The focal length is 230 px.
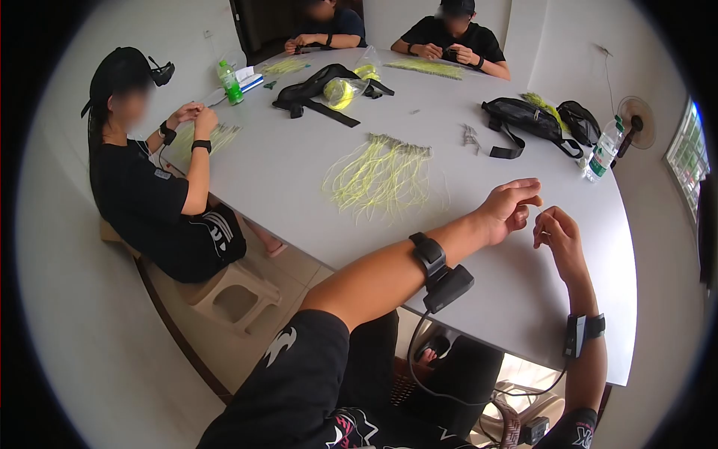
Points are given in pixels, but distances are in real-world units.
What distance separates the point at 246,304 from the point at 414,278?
104.3cm

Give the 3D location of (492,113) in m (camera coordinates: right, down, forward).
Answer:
(0.377, -0.353, 0.543)

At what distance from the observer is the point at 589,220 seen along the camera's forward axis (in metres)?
0.469

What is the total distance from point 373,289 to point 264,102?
2.603ft

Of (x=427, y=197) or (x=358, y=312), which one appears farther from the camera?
(x=427, y=197)

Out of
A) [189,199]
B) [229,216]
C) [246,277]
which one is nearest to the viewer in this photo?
[189,199]

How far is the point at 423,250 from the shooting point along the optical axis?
28.5cm

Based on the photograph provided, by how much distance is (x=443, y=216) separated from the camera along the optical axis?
15.45 inches

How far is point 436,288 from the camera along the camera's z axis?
0.278 metres

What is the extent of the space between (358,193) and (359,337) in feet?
0.888

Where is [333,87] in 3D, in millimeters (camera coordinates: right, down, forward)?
(-100, -443, 601)

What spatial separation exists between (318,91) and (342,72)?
0.367ft

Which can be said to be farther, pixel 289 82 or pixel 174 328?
pixel 174 328

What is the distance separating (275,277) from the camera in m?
1.135

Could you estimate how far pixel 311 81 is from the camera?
2.173 feet

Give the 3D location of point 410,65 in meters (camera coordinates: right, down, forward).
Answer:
(0.195, -0.721, 0.791)

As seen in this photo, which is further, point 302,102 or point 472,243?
point 302,102

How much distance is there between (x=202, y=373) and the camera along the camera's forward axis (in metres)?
0.842

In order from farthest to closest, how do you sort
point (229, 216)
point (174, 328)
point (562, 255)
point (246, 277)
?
point (174, 328)
point (246, 277)
point (229, 216)
point (562, 255)

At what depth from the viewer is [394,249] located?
0.954ft

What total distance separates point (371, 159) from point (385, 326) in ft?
1.153

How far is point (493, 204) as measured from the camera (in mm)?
301

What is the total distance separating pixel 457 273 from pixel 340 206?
0.771 ft
